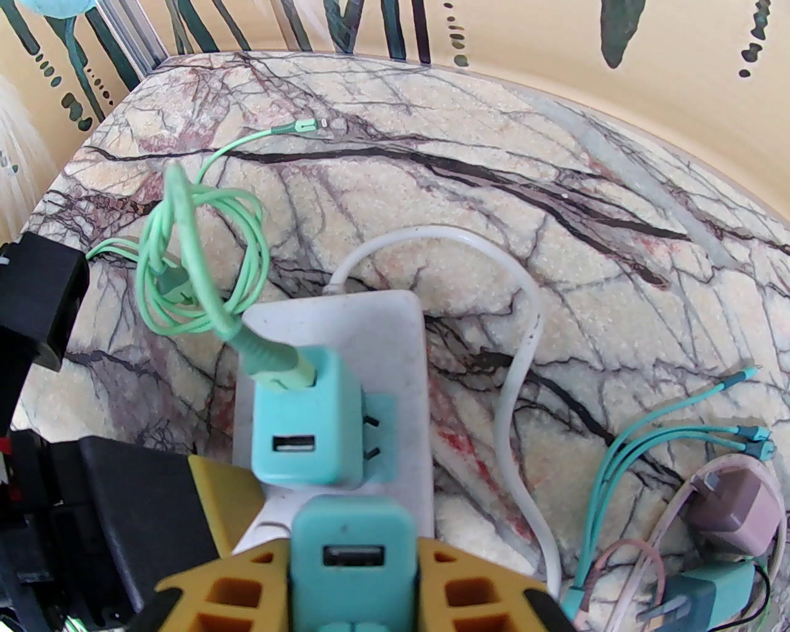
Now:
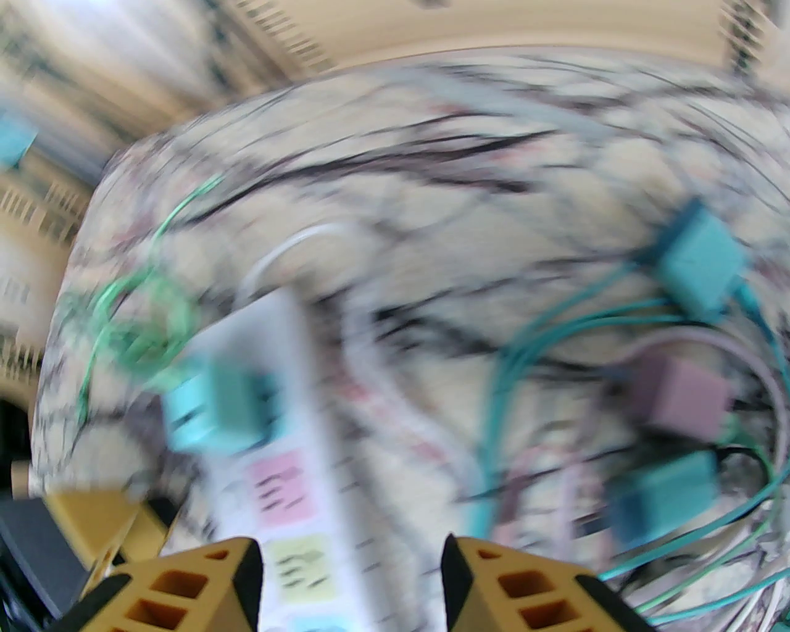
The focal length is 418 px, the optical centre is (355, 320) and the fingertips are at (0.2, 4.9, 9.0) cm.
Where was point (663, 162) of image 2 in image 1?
[758, 304]
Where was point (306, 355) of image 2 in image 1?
[425, 384]
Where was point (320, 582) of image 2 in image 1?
out of view
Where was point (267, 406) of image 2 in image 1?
[366, 436]
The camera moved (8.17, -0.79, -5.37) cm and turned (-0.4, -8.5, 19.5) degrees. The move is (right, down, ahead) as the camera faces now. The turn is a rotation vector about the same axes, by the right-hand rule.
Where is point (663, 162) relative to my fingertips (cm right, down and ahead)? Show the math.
Match in image 1: (758, 304)
Lens distortion: too large to triangulate
Depth ≈ 17.1 cm
Right of the camera ≈ 17.7 cm
Down from the camera ≈ -9.1 cm
Offset = (right, down, depth) − fingertips = (17.7, -9.1, 17.1) − (0.2, 4.9, 9.0) = (17.5, -14.0, 8.1) cm
If I closed now, would that point be between the fingertips? no
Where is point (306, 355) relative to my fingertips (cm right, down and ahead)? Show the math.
Match in image 1: (425, 384)
Lens distortion: small
Without the rotation = (425, 384) rotated by (0.4, 8.5, -19.5) degrees = (507, 345)
Shift in x = 507 − 306 = 201 px
Pixels from centre = 507 − 355 = 152 px
Depth = (focal length × move right − pixels from centre × move ahead) / shift = (418 × 8.17 − 152 × (-5.37)) / 201 = (3415.06 − (-816.24)) / 201 = 4231.3 / 201 = 21.1 cm
Right of the camera = (x − centre x) × depth / focal length = (306 − 355) × 21.1 / 418 = -2.5 cm
Down from the camera = (y − centre y) × depth / focal length = (355 − 320) × 21.1 / 418 = 1.8 cm
Offset = (right, down, depth) − fingertips = (-2.5, 1.8, 21.1) − (0.2, 4.9, 9.0) = (-2.7, -3.1, 12.1) cm
If I closed now, would that point be between the fingertips? no
